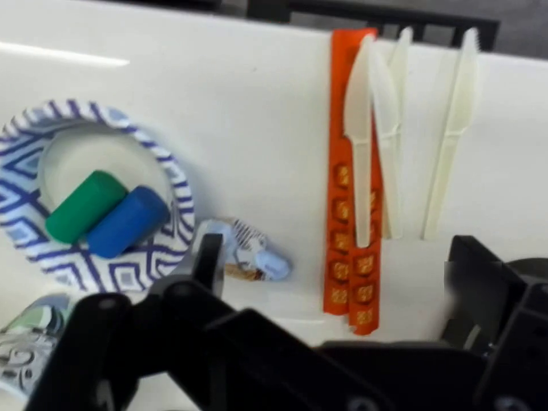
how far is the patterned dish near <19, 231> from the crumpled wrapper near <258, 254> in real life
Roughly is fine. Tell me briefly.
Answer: 180 millimetres
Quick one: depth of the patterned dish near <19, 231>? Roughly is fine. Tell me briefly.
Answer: Approximately 305 millimetres.
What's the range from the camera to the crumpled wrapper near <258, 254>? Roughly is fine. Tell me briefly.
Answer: 299 millimetres.
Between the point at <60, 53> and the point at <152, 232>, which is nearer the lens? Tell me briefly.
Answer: Looks like the point at <60, 53>.
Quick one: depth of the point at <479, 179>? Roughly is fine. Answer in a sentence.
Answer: It's 305 millimetres away.
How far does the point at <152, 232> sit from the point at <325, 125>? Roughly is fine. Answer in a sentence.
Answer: It comes to 157 millimetres.
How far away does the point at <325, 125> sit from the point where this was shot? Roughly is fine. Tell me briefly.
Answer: Approximately 293 millimetres.
